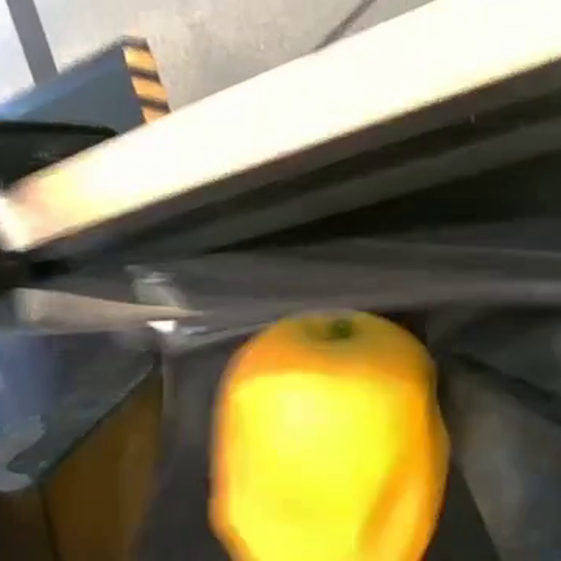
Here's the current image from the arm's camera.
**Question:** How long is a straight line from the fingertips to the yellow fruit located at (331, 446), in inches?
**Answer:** Approximately 0.8 in

